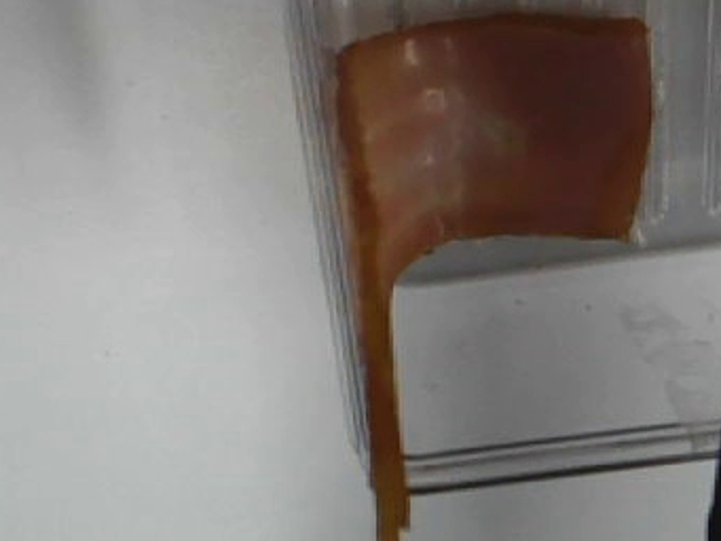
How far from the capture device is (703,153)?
194 millimetres

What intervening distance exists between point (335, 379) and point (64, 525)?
0.069 meters

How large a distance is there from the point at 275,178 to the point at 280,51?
0.025 meters

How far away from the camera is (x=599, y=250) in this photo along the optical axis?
204 mm

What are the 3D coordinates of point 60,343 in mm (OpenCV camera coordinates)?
(-60, 14, 208)

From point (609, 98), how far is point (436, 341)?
0.061 metres

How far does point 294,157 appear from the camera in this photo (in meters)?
0.191

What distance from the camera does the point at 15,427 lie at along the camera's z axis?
217 millimetres

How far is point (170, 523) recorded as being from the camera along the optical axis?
0.232 meters

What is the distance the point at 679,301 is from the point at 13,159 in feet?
0.432

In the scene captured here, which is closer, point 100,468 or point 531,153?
point 531,153

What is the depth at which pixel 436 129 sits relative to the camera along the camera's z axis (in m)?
0.179

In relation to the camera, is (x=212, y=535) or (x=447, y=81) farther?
(x=212, y=535)

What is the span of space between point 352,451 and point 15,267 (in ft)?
0.261

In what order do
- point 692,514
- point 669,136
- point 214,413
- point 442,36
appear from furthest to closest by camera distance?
point 692,514, point 214,413, point 669,136, point 442,36

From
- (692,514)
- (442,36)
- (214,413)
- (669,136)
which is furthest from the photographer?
(692,514)

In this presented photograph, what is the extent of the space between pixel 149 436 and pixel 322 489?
0.130 ft

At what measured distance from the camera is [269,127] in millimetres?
188

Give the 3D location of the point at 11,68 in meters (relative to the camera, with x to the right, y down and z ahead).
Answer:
(-0.061, -0.035, 0.180)

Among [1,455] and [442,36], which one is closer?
[442,36]

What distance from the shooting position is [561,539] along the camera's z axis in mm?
241

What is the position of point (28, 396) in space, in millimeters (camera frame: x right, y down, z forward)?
(-68, 26, 214)

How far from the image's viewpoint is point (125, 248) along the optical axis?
198 mm
